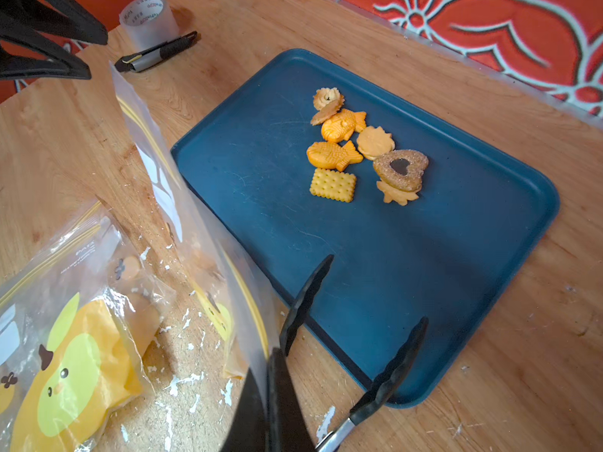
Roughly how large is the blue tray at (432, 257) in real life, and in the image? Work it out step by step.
Physical size: about 39.0 cm
Edges: (214, 110), (490, 307)
Apparent size = sqrt((490 - 214)^2 + (307 - 110)^2) = 339 px
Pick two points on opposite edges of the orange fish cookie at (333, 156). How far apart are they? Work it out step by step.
Physical size: about 6.4 cm
Edges: (308, 157), (362, 156)
Apparent size = sqrt((362 - 308)^2 + (157 - 156)^2) = 54 px
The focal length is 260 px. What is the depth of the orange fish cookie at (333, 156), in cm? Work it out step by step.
Distance = focal length * physical size / apparent size = 260 * 6.4 / 54 = 30.8 cm
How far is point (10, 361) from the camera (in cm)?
26.9
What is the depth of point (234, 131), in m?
0.366
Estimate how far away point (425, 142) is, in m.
0.308
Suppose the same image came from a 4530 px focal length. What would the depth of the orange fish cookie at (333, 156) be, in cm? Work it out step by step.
Distance = focal length * physical size / apparent size = 4530 * 6.4 / 54 = 536.9 cm
